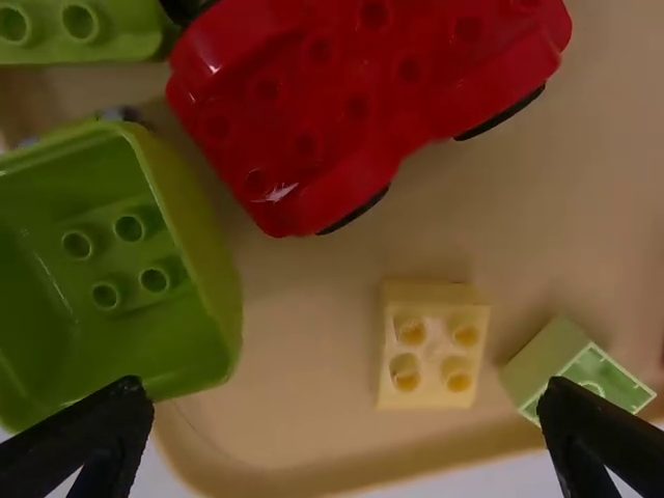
Query: Tell me the width of the pale yellow four-stud block @ [435, 348] in the real world. I need it in centimetres. Round it.
Result: 3 cm
Query: the depth at the pale yellow four-stud block @ [435, 348], in centimetres? Round it.
Result: 13 cm
